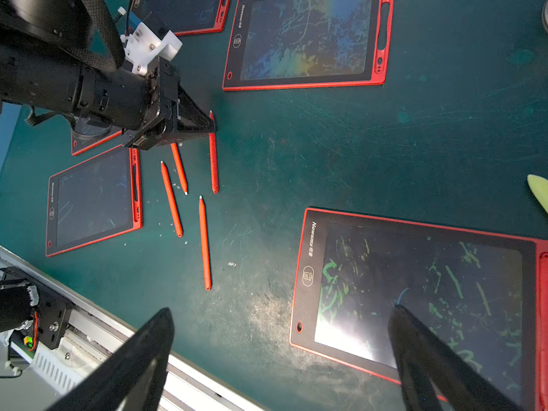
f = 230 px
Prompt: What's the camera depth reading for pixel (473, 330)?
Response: 21.5 centimeters

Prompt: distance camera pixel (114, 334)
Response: 35.9 centimeters

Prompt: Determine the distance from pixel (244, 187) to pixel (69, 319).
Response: 36.4 centimeters

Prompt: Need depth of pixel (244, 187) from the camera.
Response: 31.1 centimeters

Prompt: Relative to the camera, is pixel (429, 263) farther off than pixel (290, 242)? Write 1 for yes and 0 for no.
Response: 0

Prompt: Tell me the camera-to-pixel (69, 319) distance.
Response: 39.2 centimeters

